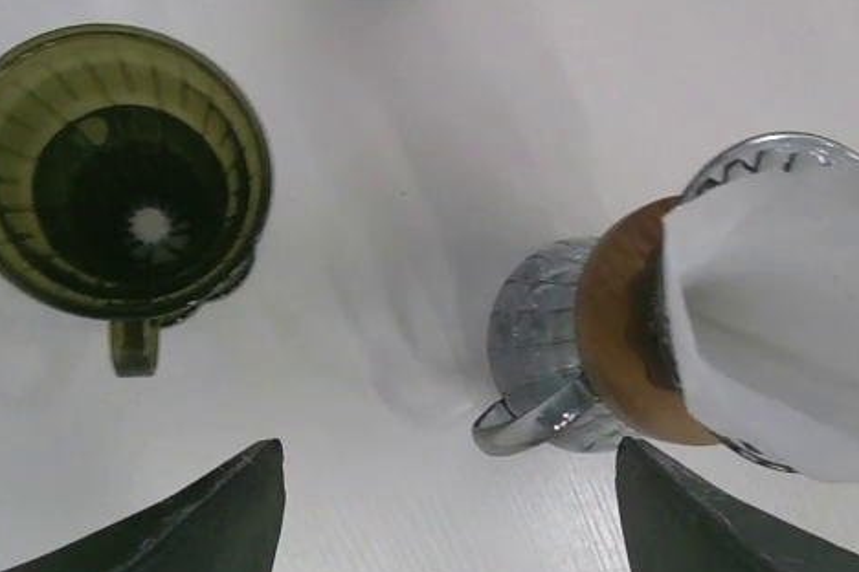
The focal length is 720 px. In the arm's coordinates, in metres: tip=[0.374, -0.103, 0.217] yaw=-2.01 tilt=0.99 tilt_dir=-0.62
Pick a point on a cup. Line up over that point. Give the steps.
Cup: pixel (111, 165)
Where the gripper would land: (347, 439)
Gap right in the picture ≈ -0.103 m
Gap up in the picture ≈ 0.115 m
Picture right, in the arm's axes = (cos(yaw), sin(yaw)) = (cos(-2.01), sin(-2.01)) = (-0.425, -0.905)
Picture up, in the arm's axes = (-sin(yaw), cos(yaw)) = (0.905, -0.425)
Move = gap right * picture right + gap up * picture up = -0.103 * (-0.425, -0.905) + 0.115 * (0.905, -0.425) = (0.148, 0.044) m
New position = tip + move = (0.374, -0.103) + (0.148, 0.044) = (0.522, -0.059) m
Length of the move = sqrt(0.148^2 + 0.044^2) = 0.154 m
Lined up to begin with (within 0.02 m)? 0.154 >= 0.02, so no
